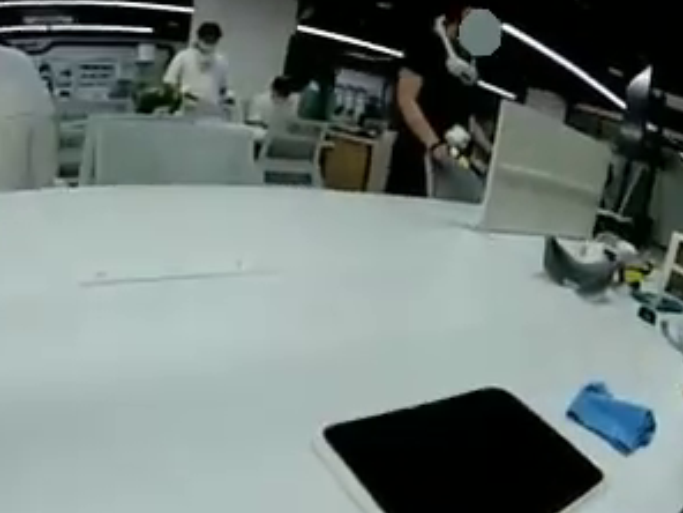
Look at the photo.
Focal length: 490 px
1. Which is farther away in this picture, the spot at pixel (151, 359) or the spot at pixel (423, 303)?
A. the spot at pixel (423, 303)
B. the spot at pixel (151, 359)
A
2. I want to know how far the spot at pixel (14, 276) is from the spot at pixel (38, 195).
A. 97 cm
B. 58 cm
B
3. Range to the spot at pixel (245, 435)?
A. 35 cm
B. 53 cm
A
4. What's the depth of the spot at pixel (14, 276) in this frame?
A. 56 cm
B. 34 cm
A
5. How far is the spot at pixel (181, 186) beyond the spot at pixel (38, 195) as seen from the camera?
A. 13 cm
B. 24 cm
B
